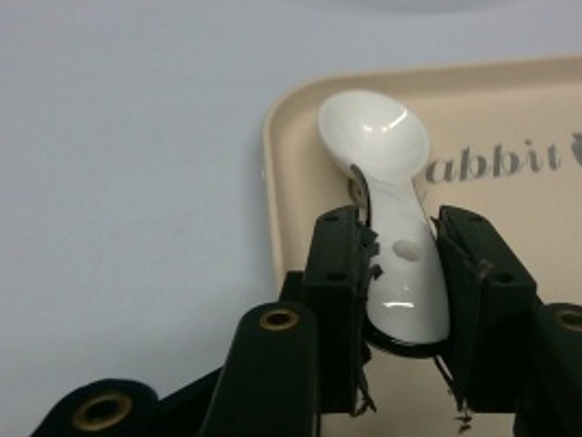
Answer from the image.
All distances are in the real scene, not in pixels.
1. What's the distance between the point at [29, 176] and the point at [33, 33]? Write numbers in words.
Eleven centimetres
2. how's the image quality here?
It's a bit soft and low-res, with bright glare spots on the shiny parts.
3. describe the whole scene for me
A black two-jaw gripper is closed around or right beside the handle of a glossy white spoon. Beneath it is a beige tray with rounded corners and grey decorative lettering. The tray sits on a plain pale bluish-grey surface.
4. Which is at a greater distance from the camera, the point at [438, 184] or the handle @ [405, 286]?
The point at [438, 184]
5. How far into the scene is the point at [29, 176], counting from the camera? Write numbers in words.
Nineteen centimetres
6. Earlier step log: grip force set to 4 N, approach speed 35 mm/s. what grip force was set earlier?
Grip force was set to 4 N.
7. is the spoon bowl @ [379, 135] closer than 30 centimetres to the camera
Yes
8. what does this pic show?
A black robotic gripper with its jaws on either side of a white spoon, over a beige tray.
